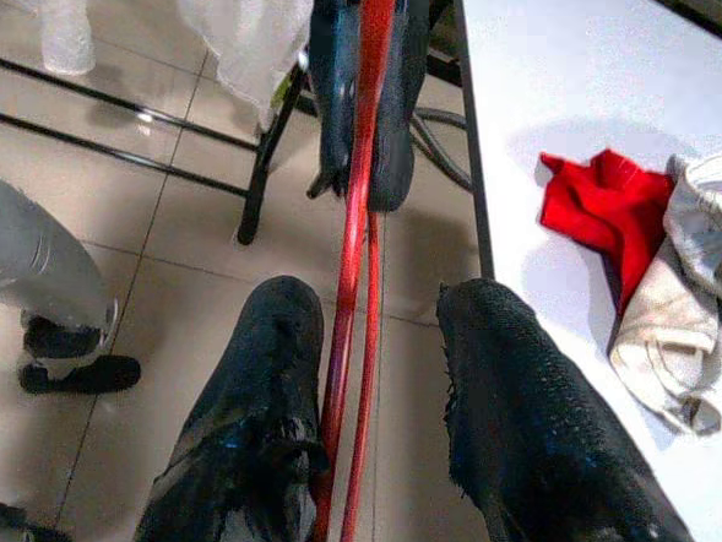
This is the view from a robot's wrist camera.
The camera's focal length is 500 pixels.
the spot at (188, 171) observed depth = 1.10 m
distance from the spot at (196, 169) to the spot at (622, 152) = 0.87 m
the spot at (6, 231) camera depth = 0.40 m
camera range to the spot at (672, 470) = 0.37 m
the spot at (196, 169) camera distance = 1.11 m
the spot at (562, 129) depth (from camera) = 0.52 m
